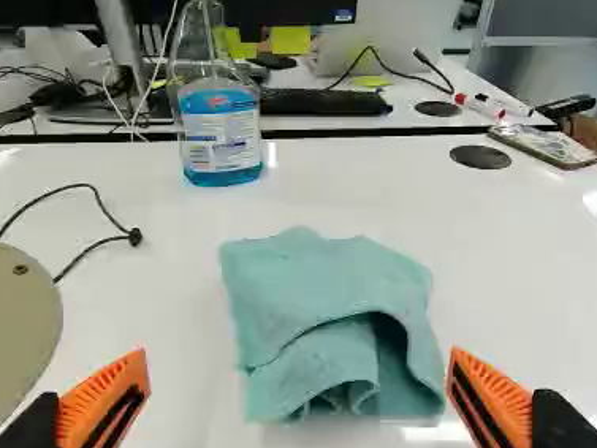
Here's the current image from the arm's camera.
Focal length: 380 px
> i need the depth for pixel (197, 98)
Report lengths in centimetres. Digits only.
46.6
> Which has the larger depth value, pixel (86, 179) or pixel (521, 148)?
pixel (521, 148)
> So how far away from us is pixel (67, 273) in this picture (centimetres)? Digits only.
35.4
